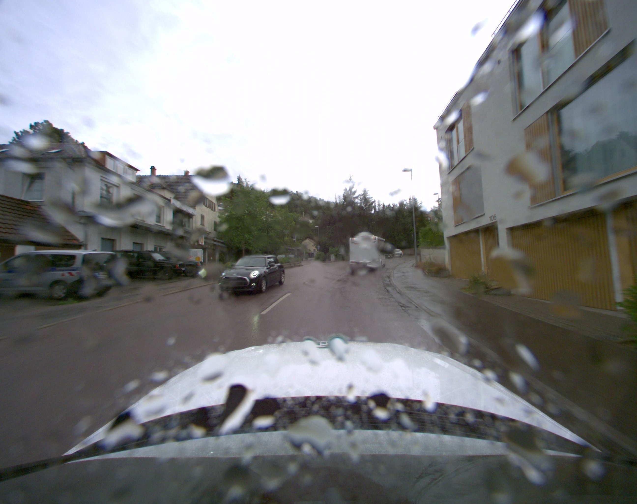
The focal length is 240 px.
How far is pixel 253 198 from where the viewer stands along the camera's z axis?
1714 cm

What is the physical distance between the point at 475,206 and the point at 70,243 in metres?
20.4

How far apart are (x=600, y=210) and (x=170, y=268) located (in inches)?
725

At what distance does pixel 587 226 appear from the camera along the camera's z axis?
5711 mm

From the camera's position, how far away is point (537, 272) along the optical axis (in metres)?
7.13

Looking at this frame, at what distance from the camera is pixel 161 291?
8928 mm

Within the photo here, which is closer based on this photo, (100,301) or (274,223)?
(100,301)

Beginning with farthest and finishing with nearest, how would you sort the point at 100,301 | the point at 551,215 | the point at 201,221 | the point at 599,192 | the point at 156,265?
1. the point at 201,221
2. the point at 156,265
3. the point at 100,301
4. the point at 551,215
5. the point at 599,192

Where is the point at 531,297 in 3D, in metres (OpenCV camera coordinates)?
(6.44, 1.44, 7.36)

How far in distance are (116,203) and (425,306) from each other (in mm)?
20047

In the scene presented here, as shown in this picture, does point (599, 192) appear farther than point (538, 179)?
No

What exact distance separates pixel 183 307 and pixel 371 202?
4018 centimetres

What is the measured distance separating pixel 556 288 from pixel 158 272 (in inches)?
711

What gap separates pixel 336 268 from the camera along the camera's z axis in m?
21.1

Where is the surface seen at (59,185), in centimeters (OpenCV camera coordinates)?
(-1440, -353, 1305)

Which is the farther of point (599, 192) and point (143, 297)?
point (143, 297)

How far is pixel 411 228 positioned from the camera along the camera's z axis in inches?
2002

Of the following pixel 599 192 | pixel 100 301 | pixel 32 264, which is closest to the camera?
pixel 599 192

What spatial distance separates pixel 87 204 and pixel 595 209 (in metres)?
22.4

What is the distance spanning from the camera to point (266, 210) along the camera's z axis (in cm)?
2002

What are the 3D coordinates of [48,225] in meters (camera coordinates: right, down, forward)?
(-14.71, -1.35, 12.79)

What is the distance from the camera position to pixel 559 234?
6.42 meters

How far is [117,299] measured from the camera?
7.87 m
